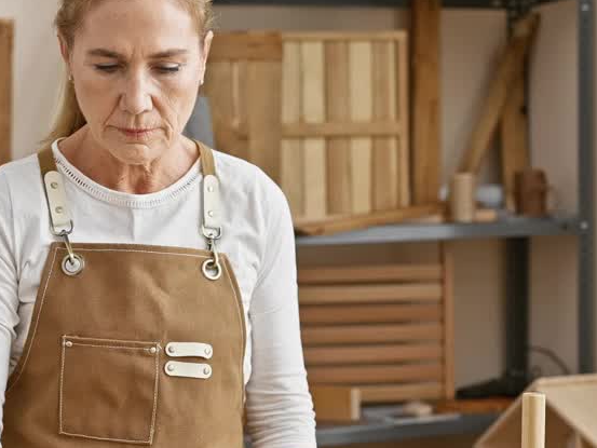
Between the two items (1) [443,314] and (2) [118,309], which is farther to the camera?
(1) [443,314]

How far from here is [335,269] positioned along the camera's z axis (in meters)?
3.39

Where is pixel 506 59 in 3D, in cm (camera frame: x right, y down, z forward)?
(58, -46, 361)

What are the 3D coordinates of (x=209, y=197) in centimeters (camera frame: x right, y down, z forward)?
(-12, -4, 167)

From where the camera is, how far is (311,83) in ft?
10.7

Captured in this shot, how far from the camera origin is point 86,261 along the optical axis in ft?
5.30

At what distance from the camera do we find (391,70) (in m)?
3.33

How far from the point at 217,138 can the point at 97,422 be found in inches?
65.0

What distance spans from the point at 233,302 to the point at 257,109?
1588mm

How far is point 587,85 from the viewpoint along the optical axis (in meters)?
3.32

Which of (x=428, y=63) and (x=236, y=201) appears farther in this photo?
(x=428, y=63)

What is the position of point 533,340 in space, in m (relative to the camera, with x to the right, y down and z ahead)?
(0.68, 0.34, 3.69)

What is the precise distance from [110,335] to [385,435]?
5.37 ft

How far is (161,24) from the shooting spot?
1.49m

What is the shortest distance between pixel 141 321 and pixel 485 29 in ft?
7.56

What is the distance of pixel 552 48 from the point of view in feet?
11.7

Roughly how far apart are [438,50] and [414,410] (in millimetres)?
1016

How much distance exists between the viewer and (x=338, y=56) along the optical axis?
129 inches

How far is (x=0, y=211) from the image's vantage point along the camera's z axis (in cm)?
157
